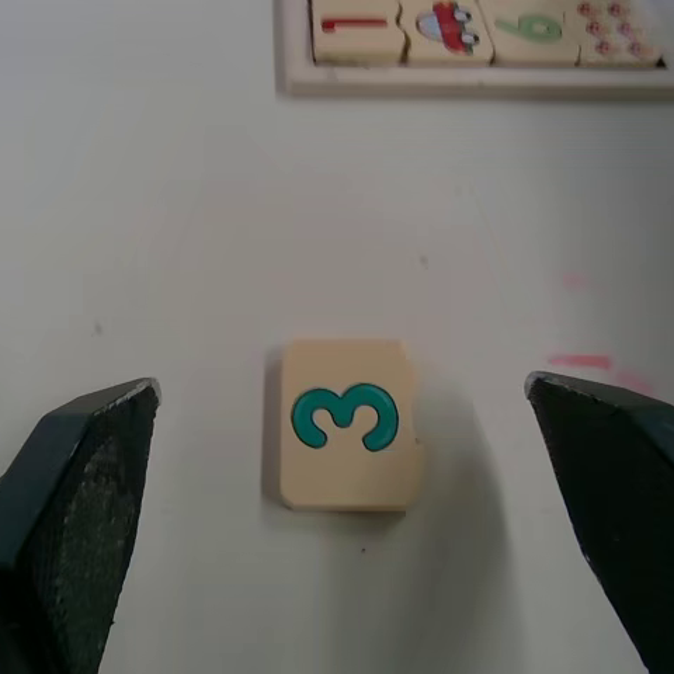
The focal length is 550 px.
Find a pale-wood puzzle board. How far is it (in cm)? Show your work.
Pixel: (351, 450)
Edges: (351, 340), (351, 510)
Apparent span = 510 - 340 = 170 px
True span ≈ 3.6 cm
Distance = focal length * true span / apparent span = 550 * 3.6 / 170 = 11.6 cm
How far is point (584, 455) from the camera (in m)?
0.084
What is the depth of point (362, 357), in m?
0.121
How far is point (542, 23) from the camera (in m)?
0.187
